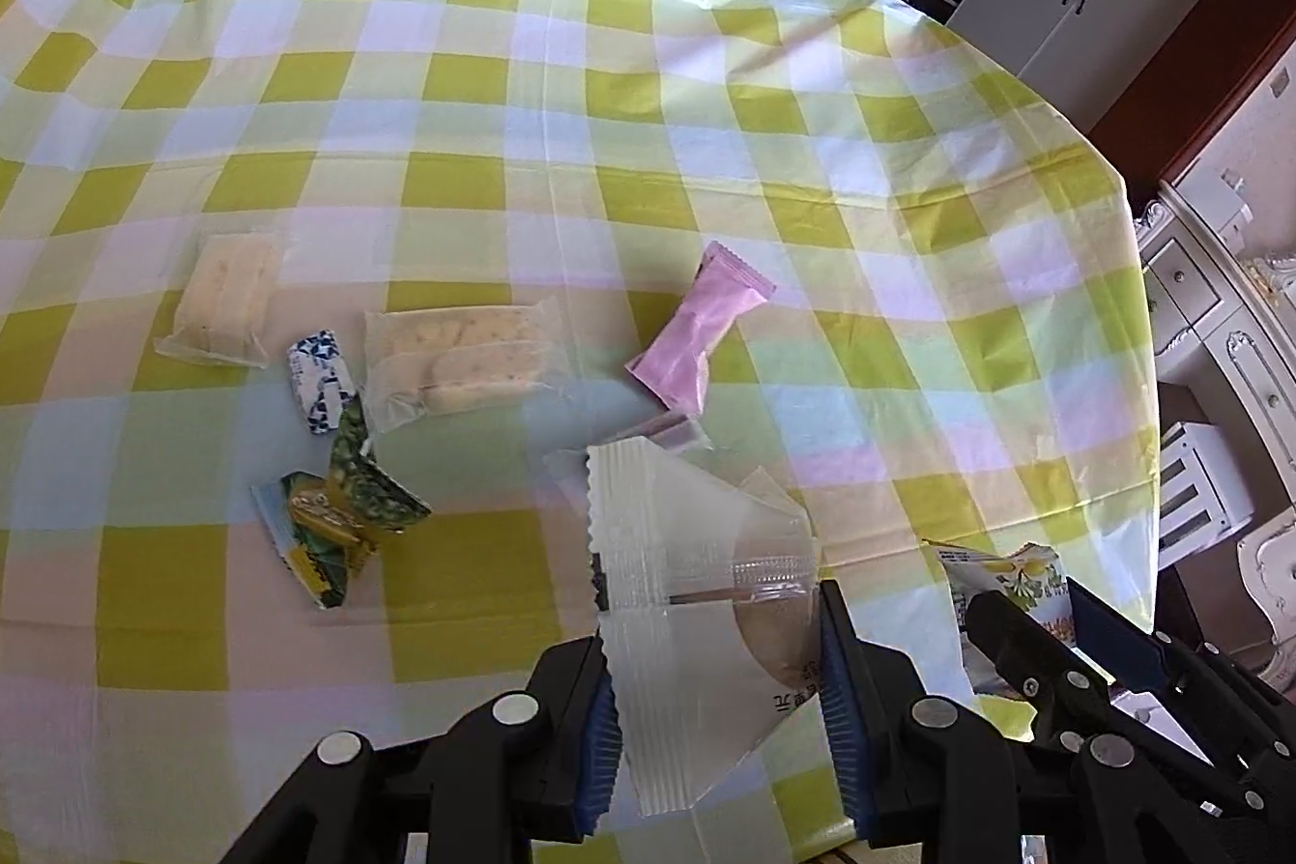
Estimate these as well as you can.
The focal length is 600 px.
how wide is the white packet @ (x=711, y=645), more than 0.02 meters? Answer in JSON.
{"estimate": true}
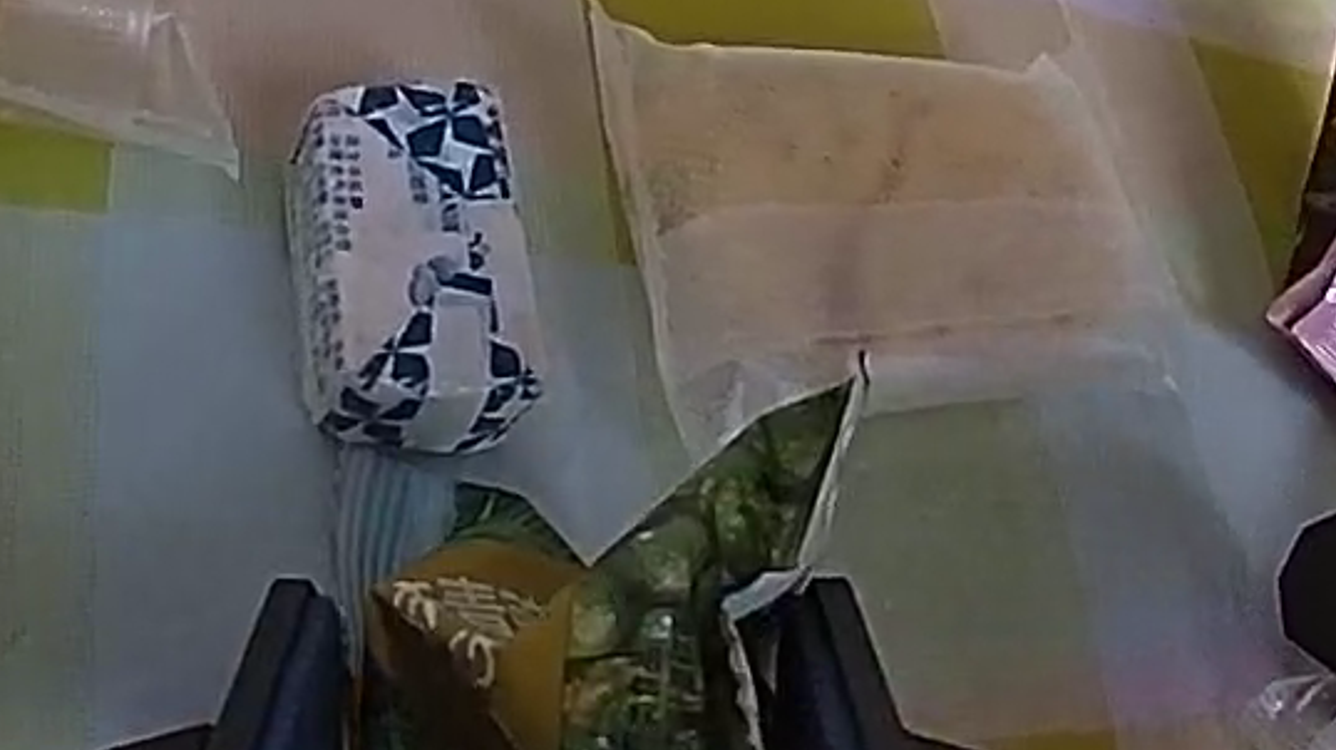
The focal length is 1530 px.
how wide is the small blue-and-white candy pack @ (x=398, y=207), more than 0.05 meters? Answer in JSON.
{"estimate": false}
